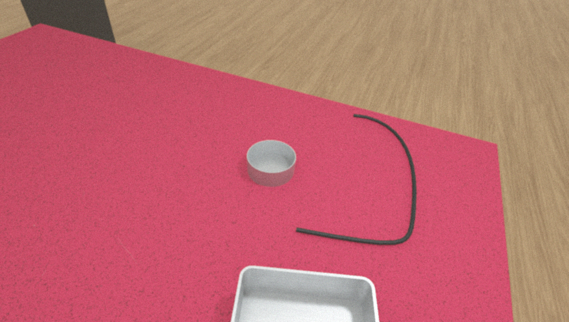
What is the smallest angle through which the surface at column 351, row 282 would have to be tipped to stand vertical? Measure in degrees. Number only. 0
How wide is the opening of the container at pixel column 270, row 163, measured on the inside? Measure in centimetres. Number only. 6.4
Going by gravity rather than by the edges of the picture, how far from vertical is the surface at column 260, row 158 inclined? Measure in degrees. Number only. 89
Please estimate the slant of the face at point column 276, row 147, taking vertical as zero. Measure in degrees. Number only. 1
